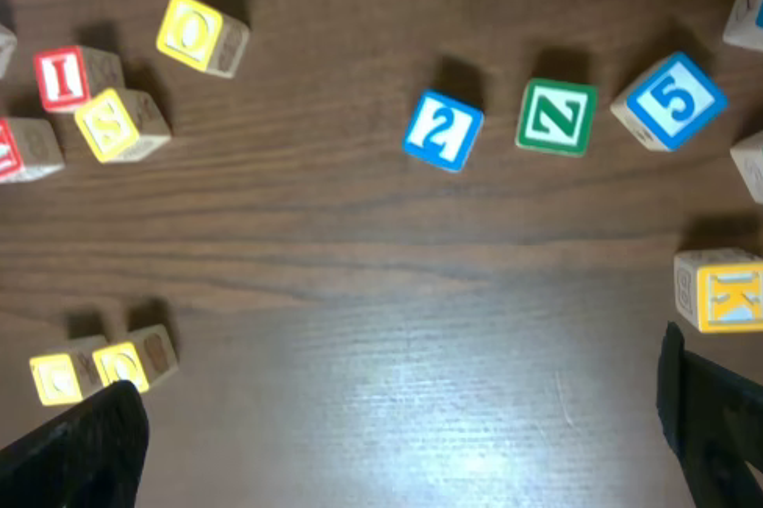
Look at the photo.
If you scanned the image starting at its right edge, which would you reach last, the yellow-topped cube at column 724, row 279 or the red-lettered cube at column 77, row 71? Format: JSON
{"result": "the red-lettered cube"}
Claim one: the yellow-topped cube at column 724, row 279 sits left of the red-lettered cube at column 77, row 71. Claim two: the yellow-topped cube at column 724, row 279 sits right of the red-lettered cube at column 77, row 71. Which claim is true, the first claim or the second claim? Format: JSON
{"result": "the second claim"}
